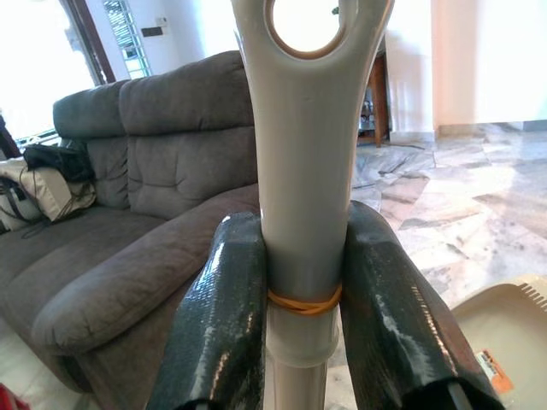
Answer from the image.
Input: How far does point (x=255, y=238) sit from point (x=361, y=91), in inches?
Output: Around 1.5 in, point to point.
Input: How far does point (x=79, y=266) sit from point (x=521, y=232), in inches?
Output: Around 60.4 in, point to point.
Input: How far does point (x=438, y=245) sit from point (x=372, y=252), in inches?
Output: Around 57.0 in, point to point.
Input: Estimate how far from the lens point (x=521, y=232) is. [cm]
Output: I'd say 132.8 cm.
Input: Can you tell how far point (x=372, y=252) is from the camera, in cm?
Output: I'd estimate 7.3 cm.
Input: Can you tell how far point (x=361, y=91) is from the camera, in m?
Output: Maybe 0.066 m.
